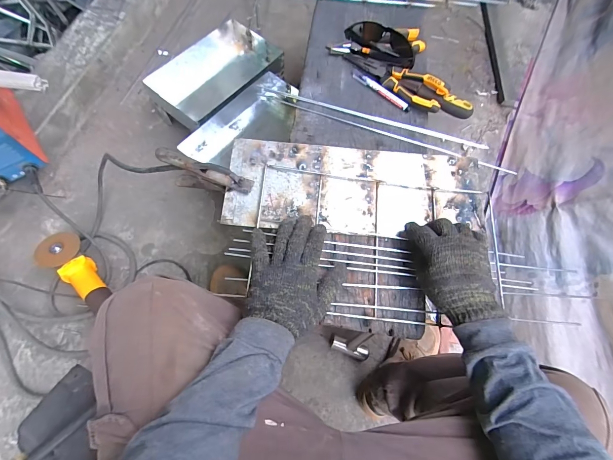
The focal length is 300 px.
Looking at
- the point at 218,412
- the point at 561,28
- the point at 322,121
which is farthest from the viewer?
the point at 561,28

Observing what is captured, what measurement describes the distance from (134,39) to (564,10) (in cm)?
154.1

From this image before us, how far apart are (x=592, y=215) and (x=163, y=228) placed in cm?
105.0

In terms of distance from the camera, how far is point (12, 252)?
81.5 centimetres

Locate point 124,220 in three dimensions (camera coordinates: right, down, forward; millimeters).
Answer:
(-531, -28, 869)

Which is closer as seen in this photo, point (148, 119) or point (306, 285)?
point (306, 285)

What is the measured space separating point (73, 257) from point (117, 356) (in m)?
0.579

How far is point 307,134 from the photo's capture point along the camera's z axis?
0.529 m

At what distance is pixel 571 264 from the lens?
64.1cm

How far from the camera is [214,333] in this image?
0.363 m

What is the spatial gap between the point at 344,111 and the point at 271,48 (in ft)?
1.818

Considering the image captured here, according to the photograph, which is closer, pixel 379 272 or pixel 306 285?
pixel 306 285

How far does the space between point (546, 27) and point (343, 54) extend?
101.2cm

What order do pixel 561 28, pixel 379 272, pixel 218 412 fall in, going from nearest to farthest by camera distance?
pixel 218 412
pixel 379 272
pixel 561 28

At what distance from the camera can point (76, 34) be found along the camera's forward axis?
0.962 meters

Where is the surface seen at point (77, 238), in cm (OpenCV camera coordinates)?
(-59.3, 2.1, 77.2)

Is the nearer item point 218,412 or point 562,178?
point 218,412

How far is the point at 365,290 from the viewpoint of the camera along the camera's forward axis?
1.474 feet

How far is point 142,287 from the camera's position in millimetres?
352

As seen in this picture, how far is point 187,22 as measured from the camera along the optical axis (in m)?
1.155

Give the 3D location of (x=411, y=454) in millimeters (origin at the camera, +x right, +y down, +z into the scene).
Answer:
(122, 261, 347)

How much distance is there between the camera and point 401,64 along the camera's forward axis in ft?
1.808

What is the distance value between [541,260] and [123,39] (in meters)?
1.408
